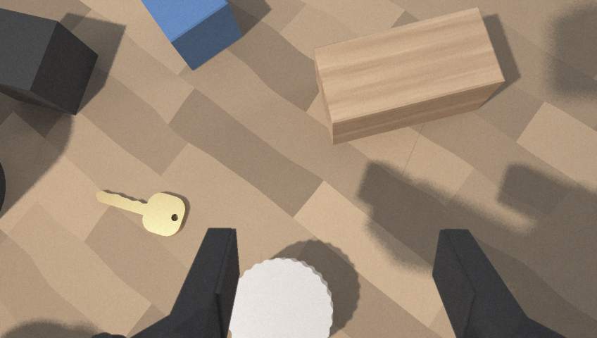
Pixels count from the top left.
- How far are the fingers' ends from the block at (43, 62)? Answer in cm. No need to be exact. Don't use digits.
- nineteen centimetres
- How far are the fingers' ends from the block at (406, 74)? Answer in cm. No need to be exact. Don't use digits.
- ten centimetres
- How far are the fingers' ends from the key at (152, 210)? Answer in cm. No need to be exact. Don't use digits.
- fourteen centimetres
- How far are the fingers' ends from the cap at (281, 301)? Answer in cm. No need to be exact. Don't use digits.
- eight centimetres
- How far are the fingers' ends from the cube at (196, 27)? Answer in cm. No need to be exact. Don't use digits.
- fifteen centimetres
